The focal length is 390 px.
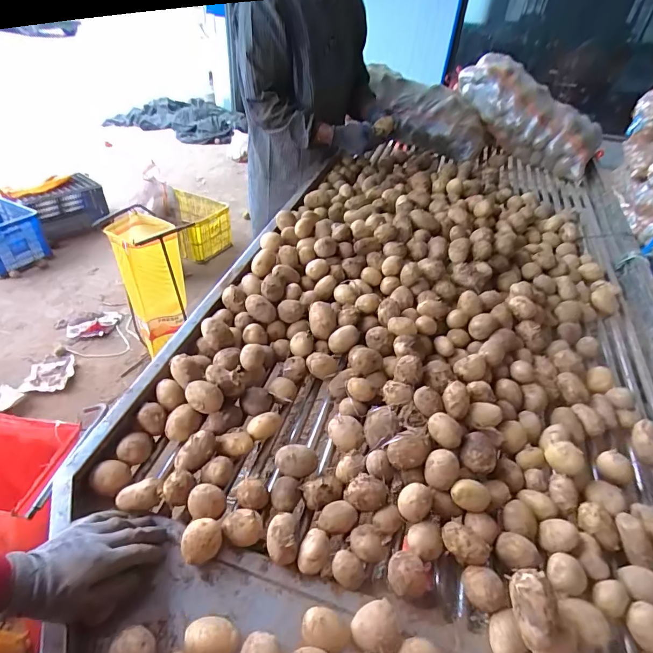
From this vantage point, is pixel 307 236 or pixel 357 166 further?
pixel 357 166

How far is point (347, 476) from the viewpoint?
0.627m

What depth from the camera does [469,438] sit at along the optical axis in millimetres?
637

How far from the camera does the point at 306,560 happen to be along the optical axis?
0.529 m

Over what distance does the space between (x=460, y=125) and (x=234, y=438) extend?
5.025 feet

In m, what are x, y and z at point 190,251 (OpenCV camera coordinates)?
(-0.944, -0.521, 2.714)

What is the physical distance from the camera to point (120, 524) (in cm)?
53.4

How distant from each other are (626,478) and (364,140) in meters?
1.176

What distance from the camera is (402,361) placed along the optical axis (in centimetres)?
72.7

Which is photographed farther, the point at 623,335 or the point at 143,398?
the point at 623,335

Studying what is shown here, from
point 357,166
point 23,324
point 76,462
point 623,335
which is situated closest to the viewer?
point 76,462

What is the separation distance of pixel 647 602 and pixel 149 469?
744 mm

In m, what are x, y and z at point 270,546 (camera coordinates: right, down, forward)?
(-0.077, 0.304, 0.539)

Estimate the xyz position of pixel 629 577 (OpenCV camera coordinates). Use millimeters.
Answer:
(418, 347, 539)

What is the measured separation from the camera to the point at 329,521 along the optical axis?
0.568m

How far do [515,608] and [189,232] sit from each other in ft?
8.579

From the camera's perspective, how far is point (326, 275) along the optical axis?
943 millimetres

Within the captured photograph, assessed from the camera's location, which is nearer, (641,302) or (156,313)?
(641,302)

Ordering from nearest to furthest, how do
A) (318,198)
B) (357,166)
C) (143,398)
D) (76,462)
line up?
(76,462), (143,398), (318,198), (357,166)

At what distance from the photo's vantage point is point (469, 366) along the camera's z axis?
747mm

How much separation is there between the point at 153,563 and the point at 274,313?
1.606ft

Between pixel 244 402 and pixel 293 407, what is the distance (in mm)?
103

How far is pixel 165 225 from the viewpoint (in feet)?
4.924
